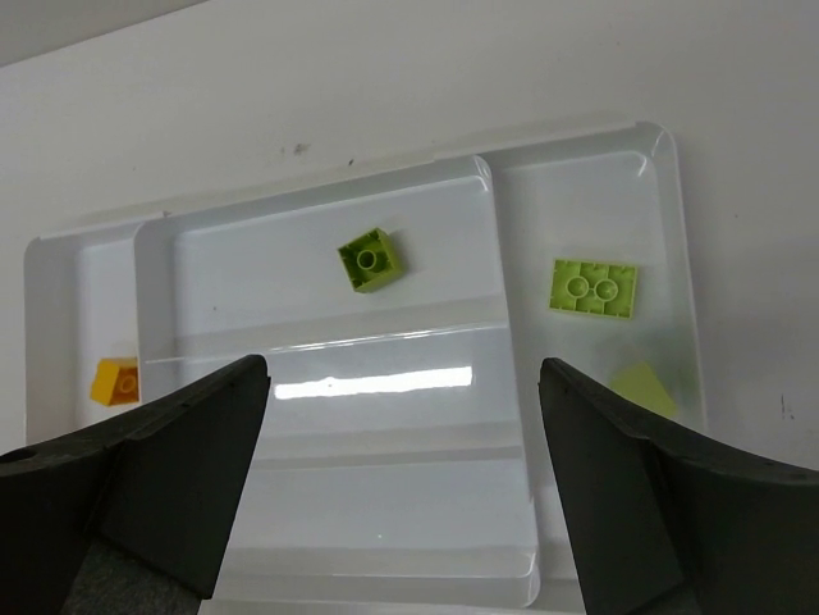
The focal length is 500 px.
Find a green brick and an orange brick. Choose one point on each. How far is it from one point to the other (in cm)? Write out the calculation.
Green brick: pixel (370, 260), depth ≈ 33.7 cm
Orange brick: pixel (115, 381), depth ≈ 36.7 cm
Difference across the image ≈ 21.0 cm
Depth difference = 36.7 − 33.7 = 3.0 cm
Total distance = √(difference across the image² + depth difference²) = √(21.0² + 3.0²) = 21.2 cm
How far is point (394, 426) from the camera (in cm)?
33.7
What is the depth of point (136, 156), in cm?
41.7
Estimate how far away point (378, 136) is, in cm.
36.1
